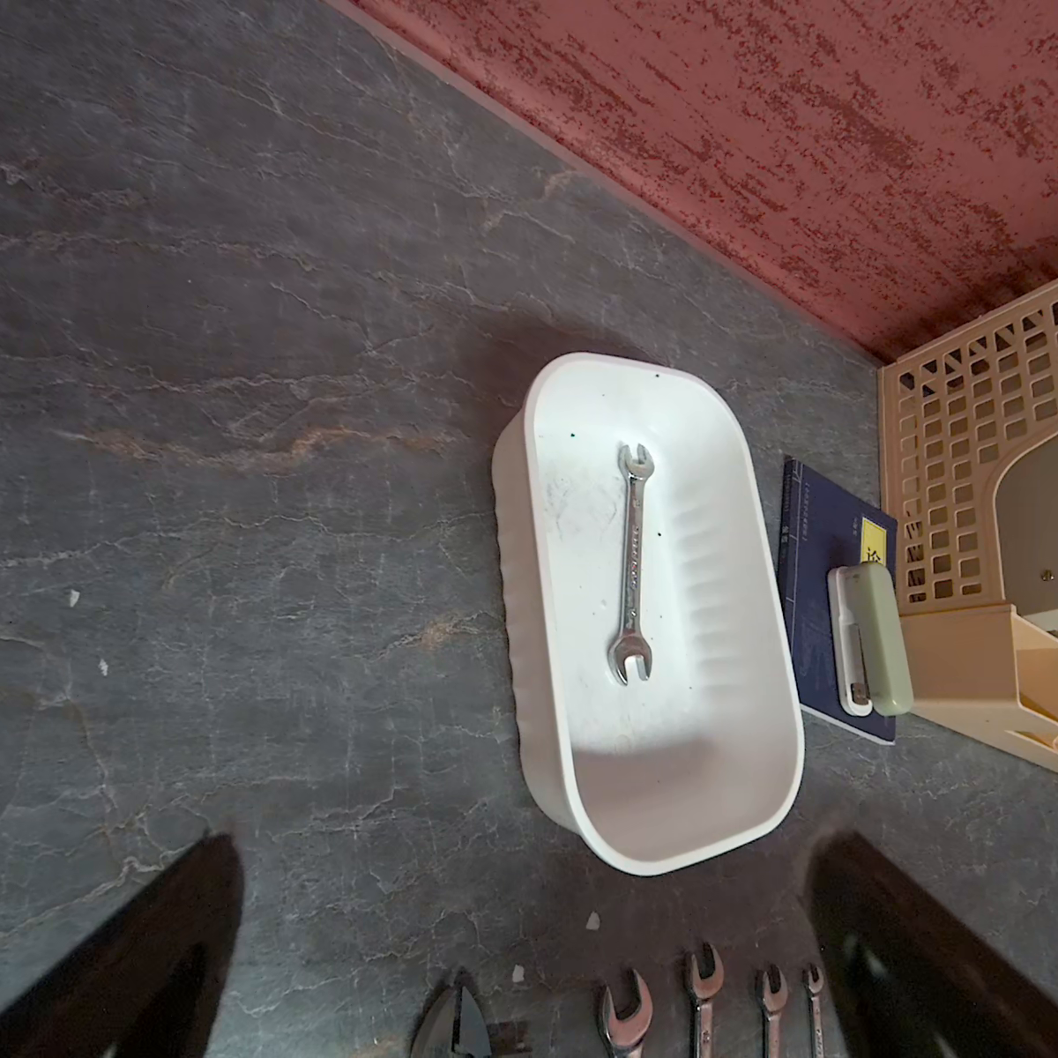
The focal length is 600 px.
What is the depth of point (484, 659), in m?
0.33
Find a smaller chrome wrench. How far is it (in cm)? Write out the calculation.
Position in the image: (629, 644)
Edges: (630, 657), (633, 451)
Apparent span = √((633 − 630)² + (657 − 451)²) = 206 px
Actual span ≈ 12.9 cm
Depth = focal length × actual span ÷ apparent span = 600 × 12.9 ÷ 206 = 37.6 cm
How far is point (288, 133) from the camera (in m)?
0.34
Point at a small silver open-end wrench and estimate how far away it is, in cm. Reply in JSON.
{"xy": [705, 986], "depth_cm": 34.1}
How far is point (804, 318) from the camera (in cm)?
56.9
